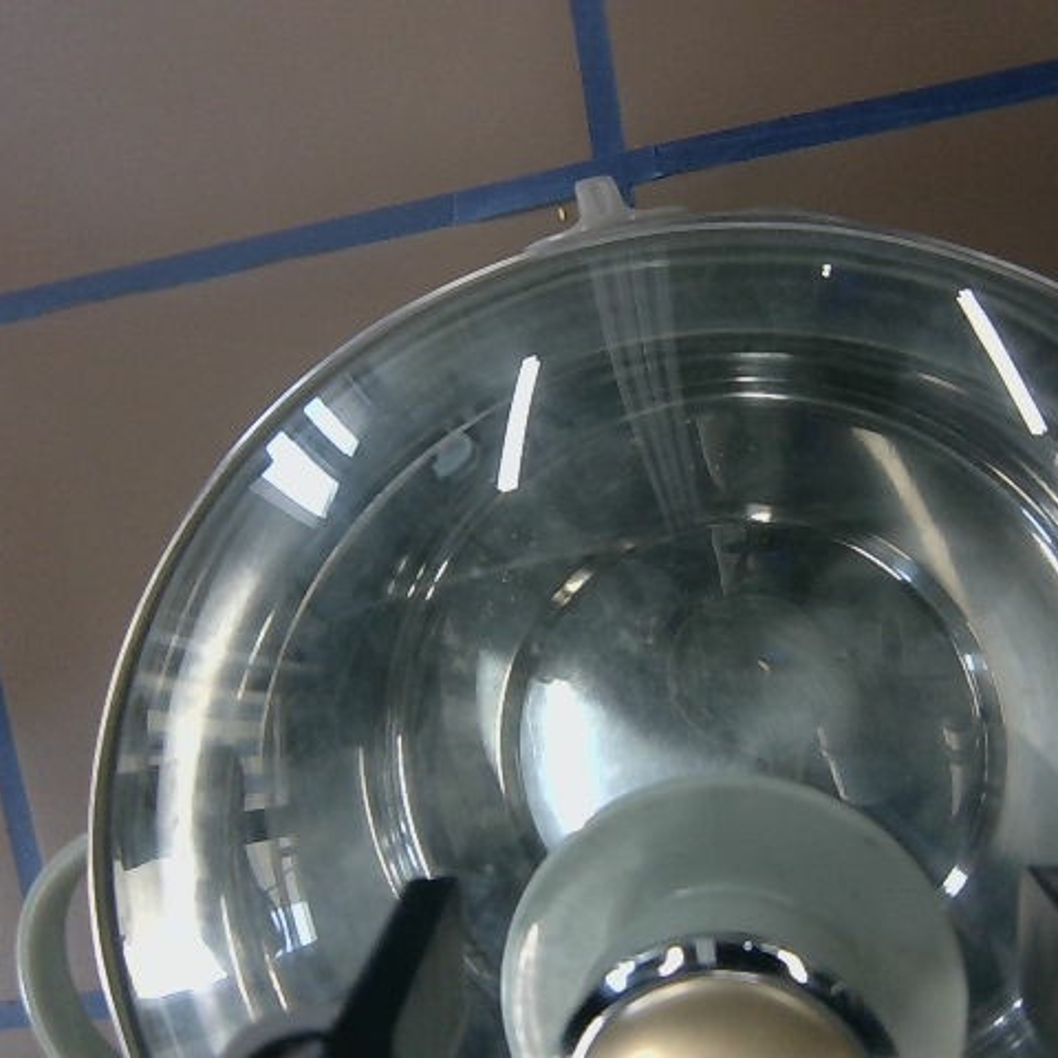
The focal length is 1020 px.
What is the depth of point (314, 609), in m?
0.212
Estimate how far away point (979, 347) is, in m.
0.184
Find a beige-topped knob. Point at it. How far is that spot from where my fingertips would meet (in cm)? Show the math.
Where the fingertips would meet: at (734, 905), depth ≈ 16.0 cm
Beige-topped knob: at (713, 1015), depth ≈ 12.2 cm
Forward = object depth - fingertip depth = 12.2 - 16.0 = -3.8 cm
Right of the fingertips ≈ -0.5 cm
Down from the fingertips ≈ -0.1 cm
Distance = √(forward² + right² + down²) = √((-3.8)² + (-0.5)² + (-0.1)²) = 3.8 cm
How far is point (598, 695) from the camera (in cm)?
28.1
